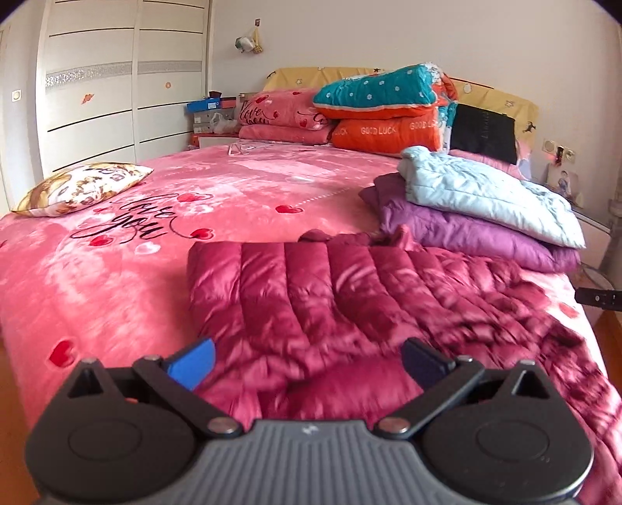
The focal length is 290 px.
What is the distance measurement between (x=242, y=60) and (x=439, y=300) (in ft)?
8.357

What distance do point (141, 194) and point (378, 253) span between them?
64.0 centimetres

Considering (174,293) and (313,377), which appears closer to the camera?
(313,377)

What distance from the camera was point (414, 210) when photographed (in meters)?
0.473

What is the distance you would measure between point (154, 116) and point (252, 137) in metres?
1.111

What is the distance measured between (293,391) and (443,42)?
1960 millimetres

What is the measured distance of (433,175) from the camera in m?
0.466

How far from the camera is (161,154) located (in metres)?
2.079

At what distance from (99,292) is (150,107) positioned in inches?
89.99

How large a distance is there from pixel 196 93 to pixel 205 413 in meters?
2.847

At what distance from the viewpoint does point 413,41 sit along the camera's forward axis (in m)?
1.276

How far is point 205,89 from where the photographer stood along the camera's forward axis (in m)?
2.177

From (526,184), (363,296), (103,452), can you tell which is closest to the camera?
(103,452)

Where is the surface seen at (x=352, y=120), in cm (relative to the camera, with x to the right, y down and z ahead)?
(20.6, -73.8, 125.5)

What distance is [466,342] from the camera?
244 mm

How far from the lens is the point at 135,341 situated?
247mm

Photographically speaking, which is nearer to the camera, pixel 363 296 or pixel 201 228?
pixel 363 296

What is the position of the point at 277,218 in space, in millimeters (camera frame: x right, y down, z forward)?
(-61, -101, 529)

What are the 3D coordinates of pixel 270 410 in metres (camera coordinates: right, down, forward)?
(-0.028, 0.097, 0.188)

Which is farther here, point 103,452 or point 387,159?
point 387,159

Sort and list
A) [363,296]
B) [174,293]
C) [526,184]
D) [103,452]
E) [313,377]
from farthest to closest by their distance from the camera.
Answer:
[526,184] > [174,293] > [363,296] > [313,377] > [103,452]

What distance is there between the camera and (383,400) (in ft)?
0.640

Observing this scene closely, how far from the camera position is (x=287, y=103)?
4.616ft
